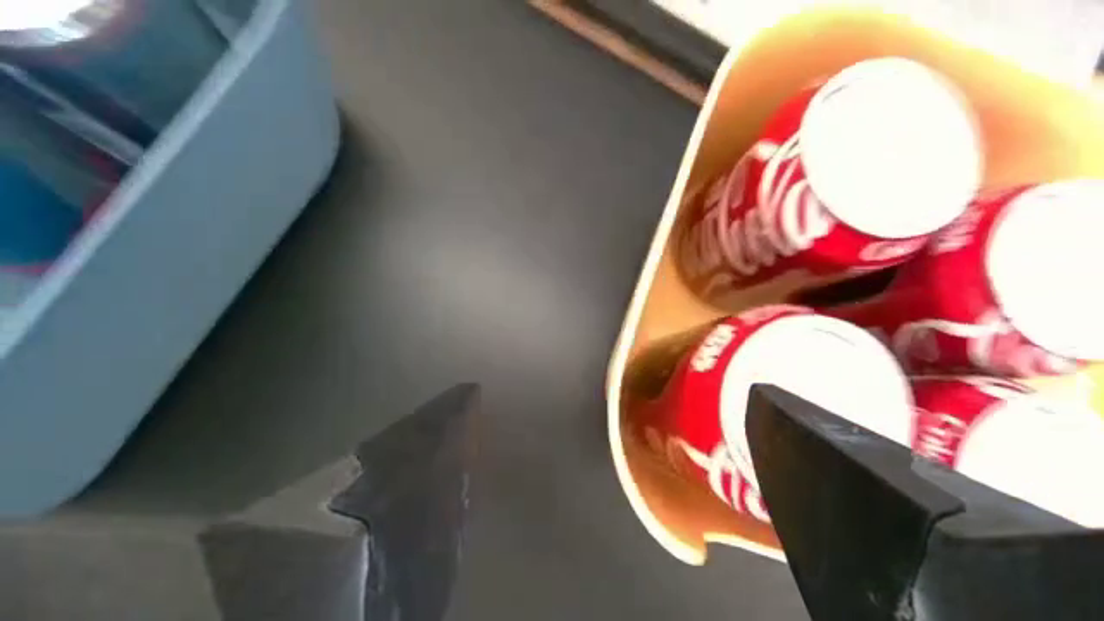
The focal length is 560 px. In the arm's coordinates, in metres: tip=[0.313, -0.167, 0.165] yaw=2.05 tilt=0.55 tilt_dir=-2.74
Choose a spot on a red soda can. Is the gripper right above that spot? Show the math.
Red soda can: at (856, 178)
Where the gripper would land: (566, 414)
Error right in the image ≈ 0.074 m
Error up in the image ≈ 0.065 m
Image right, in the arm's axes = (cos(yaw), sin(yaw)) = (cos(2.05), sin(2.05)) = (-0.461, 0.887)
Image up, in the arm's axes = (-sin(yaw), cos(yaw)) = (-0.887, -0.461)
Move = error right × image right + error up × image up = 0.074 × (-0.461, 0.887) + 0.065 × (-0.887, -0.461) = (-0.092, 0.036) m
Goal = tip + move = (0.313, -0.167) + (-0.092, 0.036) = (0.221, -0.131) m
Distance to move = √((-0.092)² + 0.036²) = 0.099 m
Lined up (within 0.02 m)? 0.099 ≥ 0.02, so no
